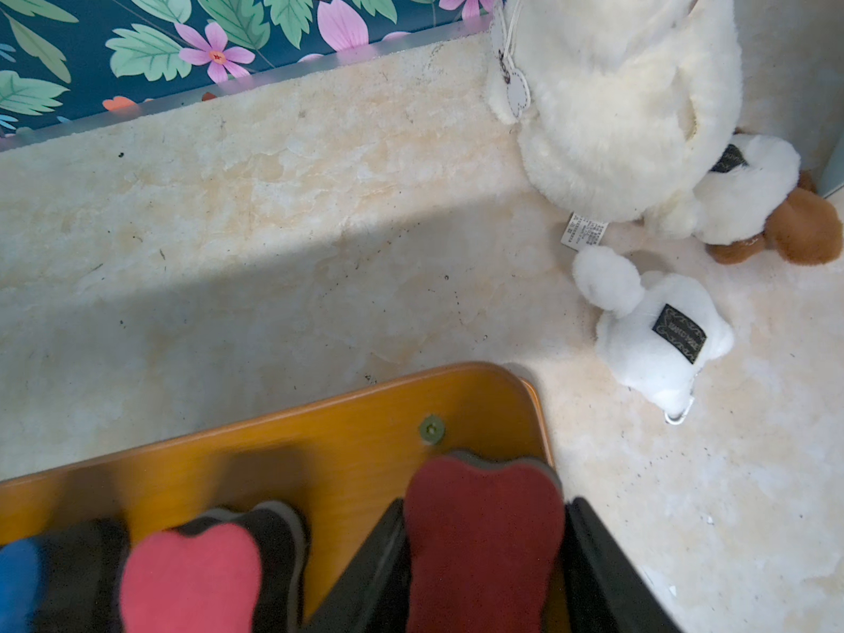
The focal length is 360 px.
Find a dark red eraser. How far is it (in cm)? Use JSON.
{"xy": [484, 544], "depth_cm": 7.5}
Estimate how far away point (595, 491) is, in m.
0.227
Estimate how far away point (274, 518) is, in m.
0.103
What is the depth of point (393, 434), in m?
0.108
